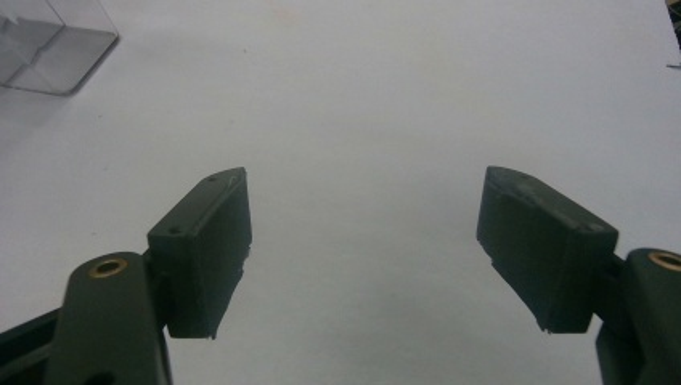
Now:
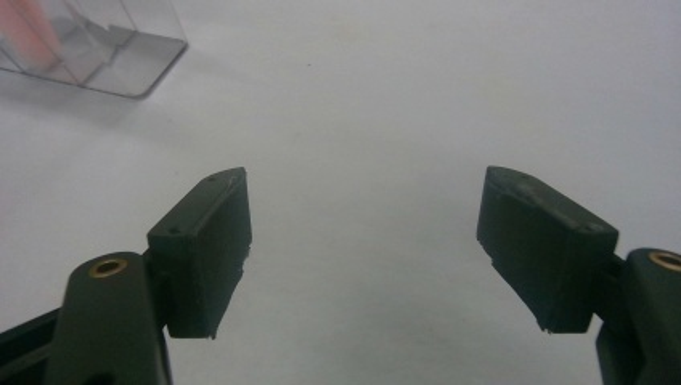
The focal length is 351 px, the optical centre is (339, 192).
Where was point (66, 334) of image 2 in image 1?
on the gripper
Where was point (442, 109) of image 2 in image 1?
[376, 88]
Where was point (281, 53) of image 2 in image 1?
[216, 41]
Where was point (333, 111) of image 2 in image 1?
[266, 96]
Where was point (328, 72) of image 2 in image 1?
[263, 58]
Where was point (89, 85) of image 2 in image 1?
[13, 85]
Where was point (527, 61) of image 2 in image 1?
[463, 35]
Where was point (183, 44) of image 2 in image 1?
[114, 36]
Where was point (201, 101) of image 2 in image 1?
[133, 95]
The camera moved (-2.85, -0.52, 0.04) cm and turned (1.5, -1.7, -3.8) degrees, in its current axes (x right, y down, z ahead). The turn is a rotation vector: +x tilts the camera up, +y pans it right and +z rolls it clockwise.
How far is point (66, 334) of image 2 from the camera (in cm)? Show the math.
In image 1: it moves with the camera, so can't triangulate
Depth by eye ≈ 5.1 cm
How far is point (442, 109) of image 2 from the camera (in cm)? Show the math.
In image 1: (376, 88)
Lens distortion: small
Without the rotation = (376, 88) rotated by (-1.5, 1.7, 3.8) degrees = (393, 101)
Parallax in x = 393 − 442 = -49 px
Pixels from centre = 393 − 339 = 54 px
Depth = (focal length × move right − pixels from centre × move ahead) / parallax = (351 × (-2.85) − 54 × 0.04) / (-49) = (-1000.35 − 2.16) / (-49) = -1002.51 / (-49) = 20.5 cm
